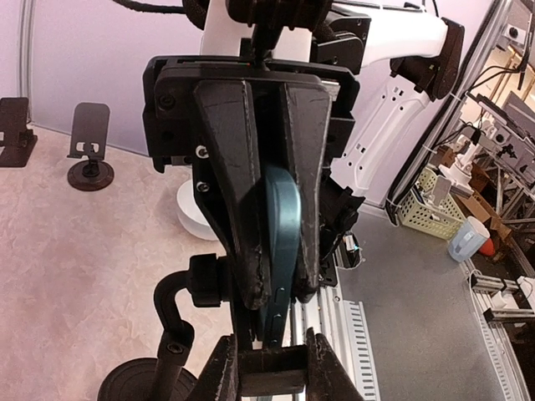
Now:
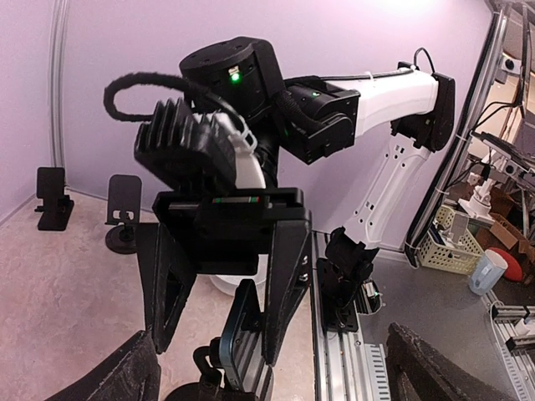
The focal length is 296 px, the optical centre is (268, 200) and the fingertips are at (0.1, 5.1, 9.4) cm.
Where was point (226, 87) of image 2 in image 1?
out of view
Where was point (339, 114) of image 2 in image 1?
[350, 34]
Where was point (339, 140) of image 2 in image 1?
[349, 60]
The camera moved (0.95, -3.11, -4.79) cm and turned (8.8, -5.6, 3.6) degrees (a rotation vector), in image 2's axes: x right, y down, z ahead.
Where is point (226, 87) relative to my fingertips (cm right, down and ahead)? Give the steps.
Match in image 1: out of view, so can't triangulate
Depth ≈ 19.5 cm
Right of the camera ≈ -2.9 cm
Down from the camera ≈ -7.9 cm
From the fingertips = (right, down, depth) - fingertips = (-2.9, -7.9, 19.5) - (0.1, 5.1, 9.4) = (-3.0, -13.0, 10.1) cm
Between the fingers? no
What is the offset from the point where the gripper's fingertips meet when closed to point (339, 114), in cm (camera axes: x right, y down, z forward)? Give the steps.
Match in image 1: (350, 34)
Lens distortion: too large to triangulate
Depth ≈ 25.4 cm
Right of the camera ≈ 6.4 cm
Down from the camera ≈ -7.8 cm
From the fingertips = (right, down, depth) - fingertips = (6.4, -7.8, 25.4) - (0.1, 5.1, 9.4) = (6.3, -12.9, 16.0) cm
Between the fingers? no
